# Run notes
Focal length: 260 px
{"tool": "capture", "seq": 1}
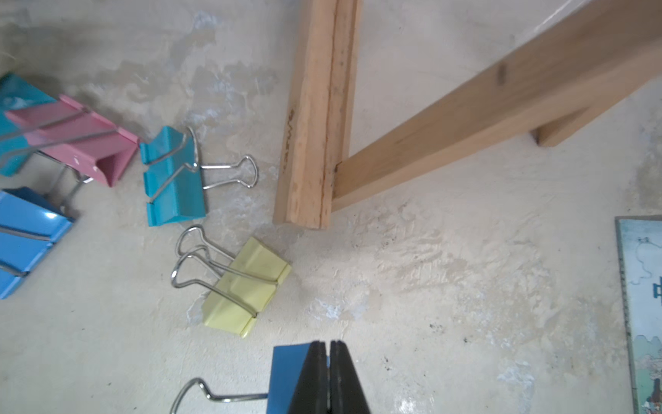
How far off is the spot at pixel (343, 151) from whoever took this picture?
14.3 cm

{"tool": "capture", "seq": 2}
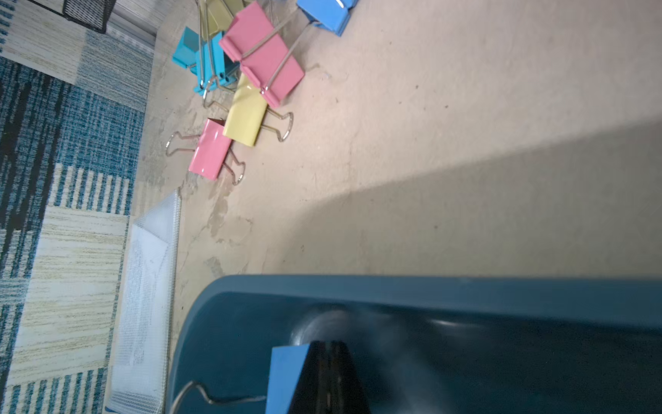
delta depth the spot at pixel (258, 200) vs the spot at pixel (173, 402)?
9.9 cm

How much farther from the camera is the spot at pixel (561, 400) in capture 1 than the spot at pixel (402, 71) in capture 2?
6.3 cm

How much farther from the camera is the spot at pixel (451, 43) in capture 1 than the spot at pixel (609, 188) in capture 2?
14.9 cm

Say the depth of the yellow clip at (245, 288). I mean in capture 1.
16.6 cm

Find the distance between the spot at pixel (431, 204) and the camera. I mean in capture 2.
11.9 cm

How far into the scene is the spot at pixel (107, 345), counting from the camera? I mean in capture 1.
15.2 cm

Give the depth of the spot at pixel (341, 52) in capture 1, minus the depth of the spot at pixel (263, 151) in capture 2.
-6.1 cm

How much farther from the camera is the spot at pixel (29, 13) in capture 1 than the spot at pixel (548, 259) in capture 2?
8.0 cm

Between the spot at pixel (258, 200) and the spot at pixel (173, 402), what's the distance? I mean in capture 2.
13.0 cm

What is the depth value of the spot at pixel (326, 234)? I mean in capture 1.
18.7 cm

